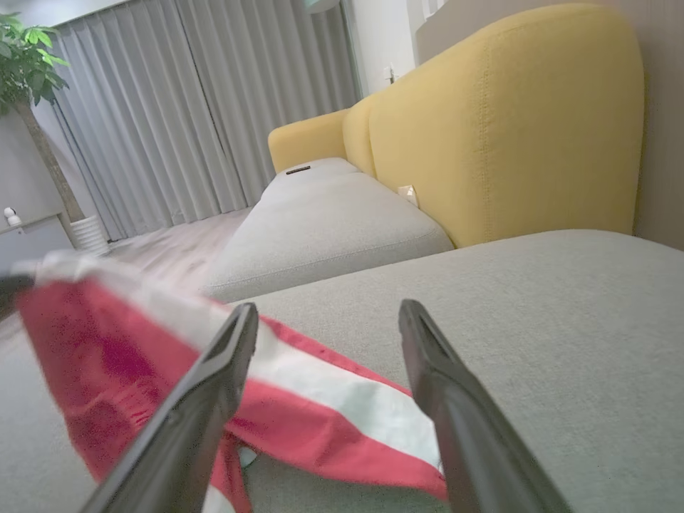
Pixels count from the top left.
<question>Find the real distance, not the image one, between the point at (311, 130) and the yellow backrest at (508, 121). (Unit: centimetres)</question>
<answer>246.3 centimetres</answer>
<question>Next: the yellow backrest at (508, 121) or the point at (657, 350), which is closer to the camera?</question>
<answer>The point at (657, 350)</answer>
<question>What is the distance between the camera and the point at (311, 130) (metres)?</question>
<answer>2.877 metres</answer>
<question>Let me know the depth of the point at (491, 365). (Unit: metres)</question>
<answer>0.267 metres</answer>
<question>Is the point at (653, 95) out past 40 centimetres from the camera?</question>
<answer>Yep</answer>
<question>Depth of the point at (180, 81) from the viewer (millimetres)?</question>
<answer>3500 millimetres</answer>
